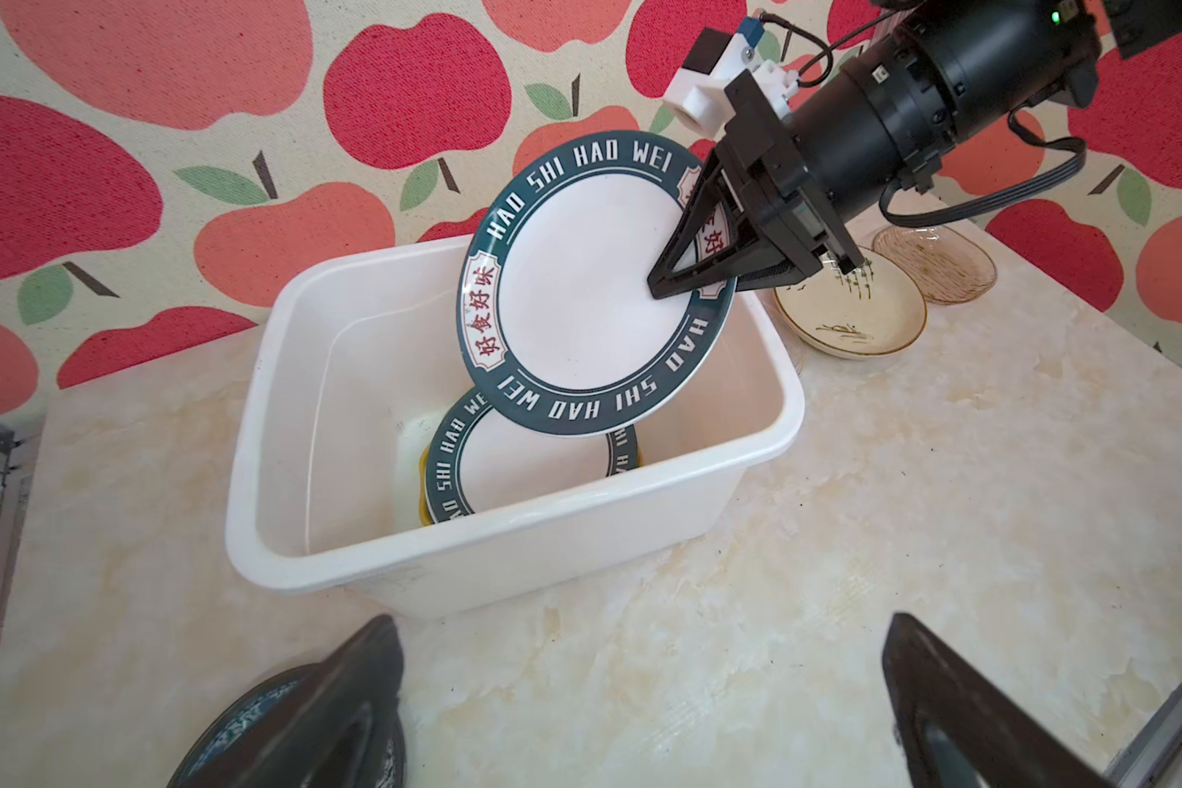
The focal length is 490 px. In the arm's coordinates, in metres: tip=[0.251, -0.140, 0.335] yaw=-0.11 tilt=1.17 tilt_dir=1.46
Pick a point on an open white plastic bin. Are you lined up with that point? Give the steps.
Open white plastic bin: pixel (558, 541)
Spot straight below the gripper: (636, 758)
Gap right in the picture ~ -0.050 m
Gap up in the picture ~ 0.100 m
Picture right, in the arm's axes = (cos(yaw), sin(yaw)) = (cos(-0.11), sin(-0.11)) = (0.994, -0.110)
Picture up, in the arm's axes = (-sin(yaw), cos(yaw)) = (0.110, 0.994)
Move = gap right * picture right + gap up * picture up = -0.050 * (0.994, -0.110) + 0.100 * (0.110, 0.994) = (-0.039, 0.105) m
Target = tip + move = (0.251, -0.140) + (-0.039, 0.105) = (0.212, -0.035) m
Distance to move = sqrt((-0.039)**2 + 0.105**2) = 0.112 m
Lined up (within 0.02 m)? 0.112 >= 0.02, so no
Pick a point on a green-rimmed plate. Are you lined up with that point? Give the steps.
Green-rimmed plate: pixel (582, 282)
Spot straight below the gripper: (636, 758)
Gap right in the picture ~ -0.034 m
Gap up in the picture ~ 0.213 m
Picture right, in the arm's axes = (cos(yaw), sin(yaw)) = (cos(-0.11), sin(-0.11)) = (0.994, -0.110)
Picture up, in the arm's axes = (-sin(yaw), cos(yaw)) = (0.110, 0.994)
Move = gap right * picture right + gap up * picture up = -0.034 * (0.994, -0.110) + 0.213 * (0.110, 0.994) = (-0.010, 0.215) m
Target = tip + move = (0.251, -0.140) + (-0.010, 0.215) = (0.241, 0.075) m
Distance to move = sqrt((-0.010)**2 + 0.215**2) = 0.215 m
Lined up (within 0.02 m)? 0.215 >= 0.02, so no
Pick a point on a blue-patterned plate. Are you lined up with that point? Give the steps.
Blue-patterned plate: pixel (211, 732)
Spot straight below the gripper: (636, 758)
Gap right in the picture ~ -0.286 m
Gap up in the picture ~ 0.015 m
Picture right, in the arm's axes = (cos(yaw), sin(yaw)) = (cos(-0.11), sin(-0.11)) = (0.994, -0.110)
Picture up, in the arm's axes = (-sin(yaw), cos(yaw)) = (0.110, 0.994)
Move = gap right * picture right + gap up * picture up = -0.286 * (0.994, -0.110) + 0.015 * (0.110, 0.994) = (-0.283, 0.046) m
Target = tip + move = (0.251, -0.140) + (-0.283, 0.046) = (-0.032, -0.094) m
Distance to move = sqrt((-0.283)**2 + 0.046**2) = 0.287 m
Lined up (within 0.02 m)? 0.287 >= 0.02, so no
